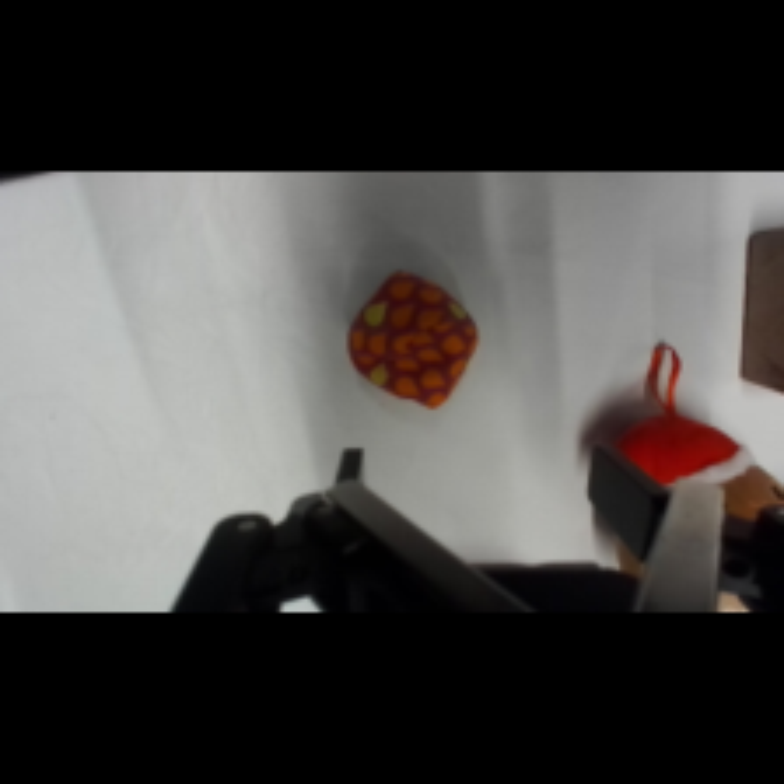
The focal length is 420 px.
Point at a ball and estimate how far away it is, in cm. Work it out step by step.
Pixel: (414, 341)
Edge pixels: (361, 308), (463, 369)
Size in the image = √((463 - 361)² + (369 - 308)²) = 119 px
Actual size ≈ 6.0 cm
Distance = focal length · actual size / size in the image = 420 · 6.0 / 119 = 21.2 cm
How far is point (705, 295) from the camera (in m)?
0.249
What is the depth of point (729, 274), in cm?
24.6
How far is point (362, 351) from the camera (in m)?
0.218
